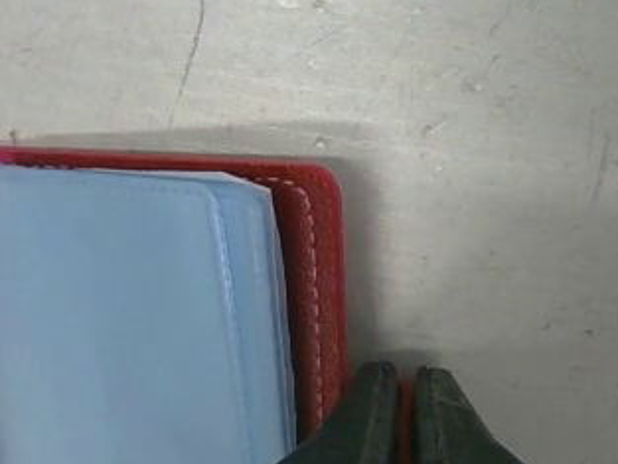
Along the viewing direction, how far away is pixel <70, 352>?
0.157 meters

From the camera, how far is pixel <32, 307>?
0.158 meters

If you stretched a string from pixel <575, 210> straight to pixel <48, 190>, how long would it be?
0.088 meters

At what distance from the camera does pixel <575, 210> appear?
0.134 meters

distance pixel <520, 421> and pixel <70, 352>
0.080 meters

